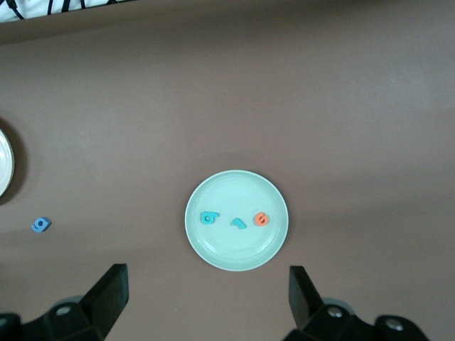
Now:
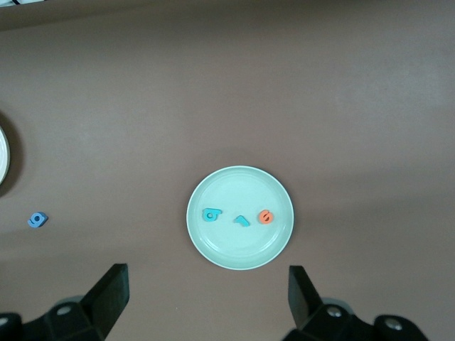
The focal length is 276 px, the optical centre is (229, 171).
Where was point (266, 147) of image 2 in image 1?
[261, 152]
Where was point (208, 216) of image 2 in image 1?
[206, 219]
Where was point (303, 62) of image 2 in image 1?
[295, 70]
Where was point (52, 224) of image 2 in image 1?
[55, 229]
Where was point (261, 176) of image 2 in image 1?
[257, 180]
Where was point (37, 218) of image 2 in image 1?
[40, 223]
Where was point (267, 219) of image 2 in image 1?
[263, 221]
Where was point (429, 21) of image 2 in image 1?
[414, 30]
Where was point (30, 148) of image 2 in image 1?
[34, 156]
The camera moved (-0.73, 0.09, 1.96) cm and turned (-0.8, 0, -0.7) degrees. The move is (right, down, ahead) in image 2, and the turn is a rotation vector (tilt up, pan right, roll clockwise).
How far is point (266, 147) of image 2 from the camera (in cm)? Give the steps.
Match in image 1: (261, 152)
Lens distortion: small
Corrected for the turn = (261, 152) rotated by (0.8, 0, 0.7) degrees = (261, 149)
Parallax in x = 261 - 266 = -5 px, too small to triangulate
Estimated depth: about 52.4 cm
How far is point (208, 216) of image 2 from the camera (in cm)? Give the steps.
Match in image 1: (206, 219)
Lens distortion: small
Corrected for the turn = (206, 219) rotated by (0.8, 0, 0.7) degrees = (205, 215)
Parallax in x = 205 - 208 = -3 px, too small to triangulate
Estimated depth: about 53.1 cm
